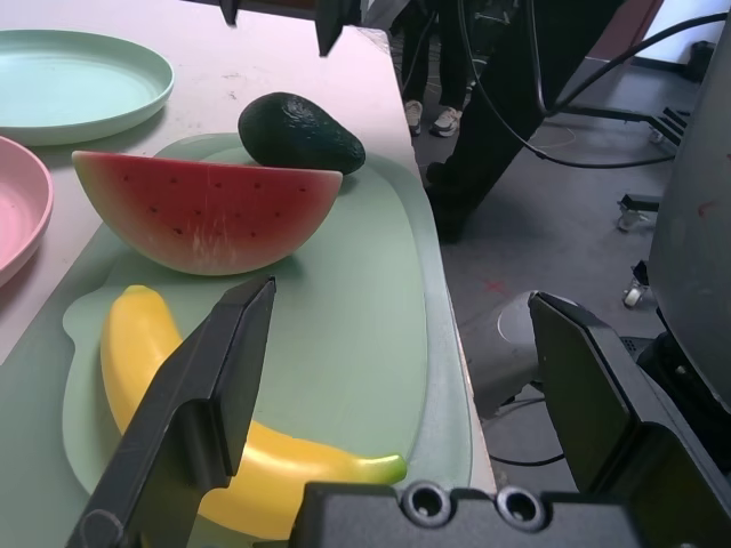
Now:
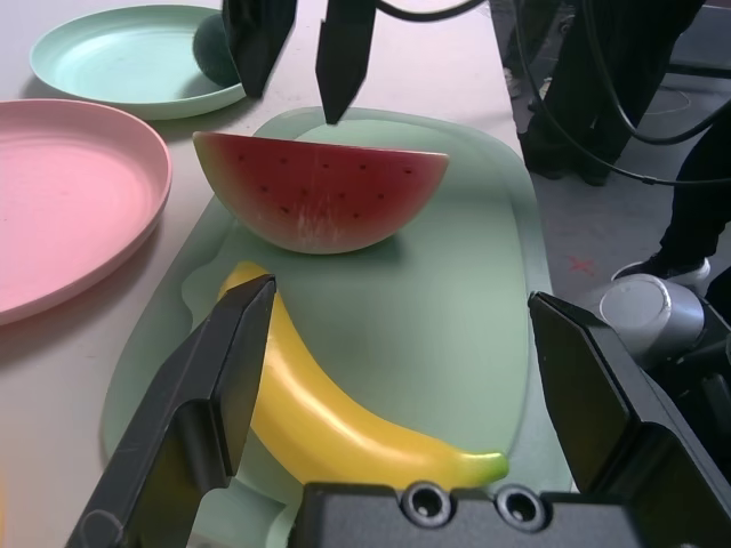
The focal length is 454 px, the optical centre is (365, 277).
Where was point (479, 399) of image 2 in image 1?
[380, 406]
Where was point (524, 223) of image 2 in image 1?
[422, 238]
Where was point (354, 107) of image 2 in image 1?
hidden
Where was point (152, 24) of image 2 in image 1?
[37, 48]
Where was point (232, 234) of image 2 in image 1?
[123, 259]
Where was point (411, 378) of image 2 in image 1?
[312, 391]
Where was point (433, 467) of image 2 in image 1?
[328, 474]
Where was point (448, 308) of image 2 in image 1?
[349, 321]
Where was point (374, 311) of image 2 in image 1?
[274, 328]
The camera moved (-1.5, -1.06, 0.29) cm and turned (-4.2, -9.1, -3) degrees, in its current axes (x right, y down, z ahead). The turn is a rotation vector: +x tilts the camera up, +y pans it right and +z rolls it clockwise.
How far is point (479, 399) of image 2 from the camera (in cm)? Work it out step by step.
Same point in image 1: (380, 406)
Lens distortion: small
With the camera's turn undone = (380, 406) rotated by (4.2, 9.1, 3) degrees = (446, 375)
Parallax in x = 446 - 479 = -33 px
Pixels from centre = 446 - 365 = 81 px
Depth = (focal length × move right - pixels from centre × move ahead) / parallax = (454 × (-1.5) - 81 × 0.29) / (-33) = (-681 - 23.49) / (-33) = -704.49 / (-33) = 21.3 cm
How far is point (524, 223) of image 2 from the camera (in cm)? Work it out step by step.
Same point in image 1: (422, 238)
Lens distortion: small
With the camera's turn undone = (422, 238) rotated by (4.2, 9.1, 3) degrees = (501, 207)
Parallax in x = 501 - 524 = -23 px
Pixels from centre = 501 - 365 = 136 px
Depth = (focal length × move right - pixels from centre × move ahead) / parallax = (454 × (-1.5) - 136 × 0.29) / (-23) = (-681 - 39.44) / (-23) = -720.44 / (-23) = 31.3 cm
